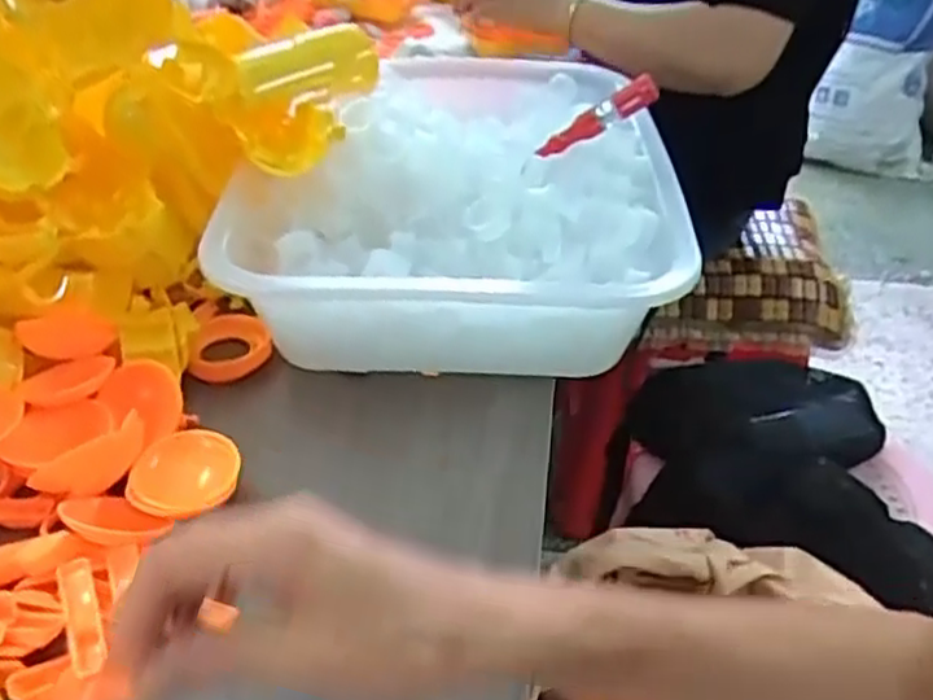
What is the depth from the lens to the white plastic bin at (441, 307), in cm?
60.9
